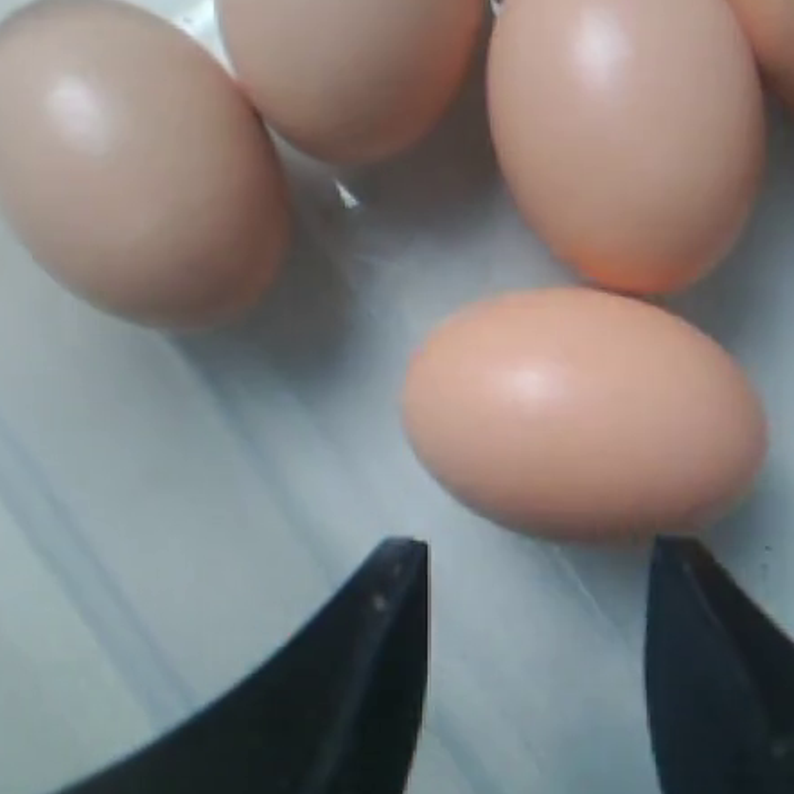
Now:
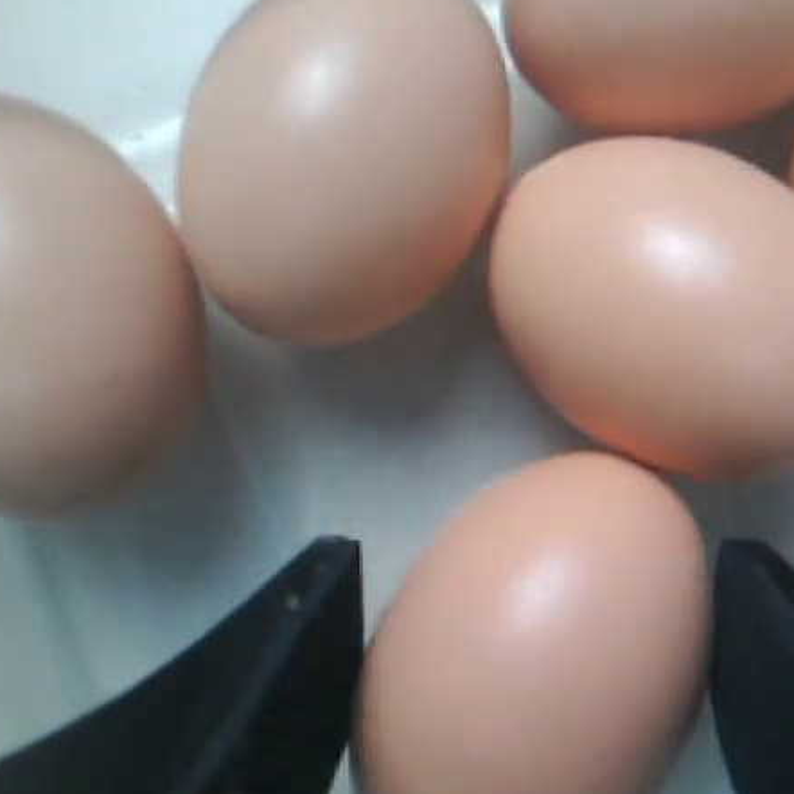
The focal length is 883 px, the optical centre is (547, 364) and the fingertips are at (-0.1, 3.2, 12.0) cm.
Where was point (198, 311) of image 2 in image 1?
[264, 142]
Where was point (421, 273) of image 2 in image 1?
[425, 90]
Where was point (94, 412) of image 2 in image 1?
[205, 229]
